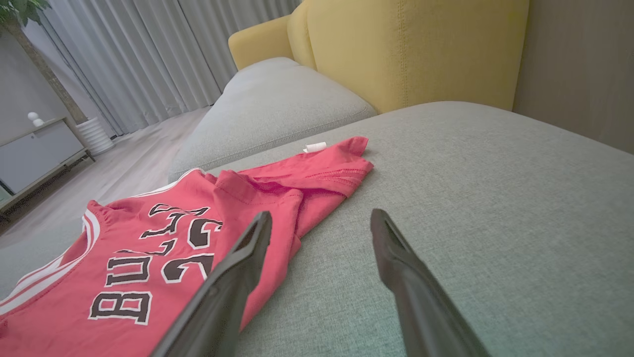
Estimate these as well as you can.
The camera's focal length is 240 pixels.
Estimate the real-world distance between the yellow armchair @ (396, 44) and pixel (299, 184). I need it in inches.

Close to 17.0 in.

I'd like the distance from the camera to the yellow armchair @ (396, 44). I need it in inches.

Its depth is about 19.1 in.

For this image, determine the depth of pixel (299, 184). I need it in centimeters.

Estimated at 22.9 cm.

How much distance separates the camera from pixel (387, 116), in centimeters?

About 40.8 cm from the camera.

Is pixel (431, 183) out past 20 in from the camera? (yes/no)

no

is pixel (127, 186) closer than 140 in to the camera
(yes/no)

yes

